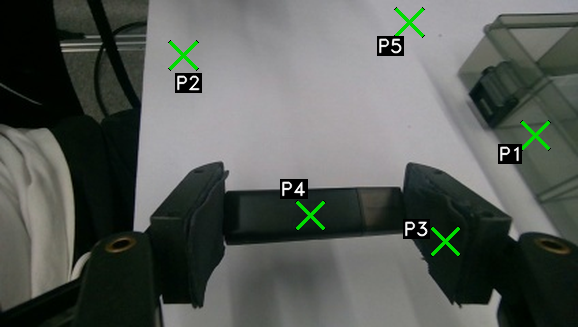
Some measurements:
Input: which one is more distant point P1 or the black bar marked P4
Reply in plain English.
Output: It's point P1.
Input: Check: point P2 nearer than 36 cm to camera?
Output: yep
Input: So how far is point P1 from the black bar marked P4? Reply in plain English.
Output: About 14.3 cm, straight-line.
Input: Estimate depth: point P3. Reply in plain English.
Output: I'd estimate 7.1 cm.
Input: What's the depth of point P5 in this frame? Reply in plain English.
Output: Its depth is about 22.7 cm.
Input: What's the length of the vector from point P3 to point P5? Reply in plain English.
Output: Close to 20.8 cm.
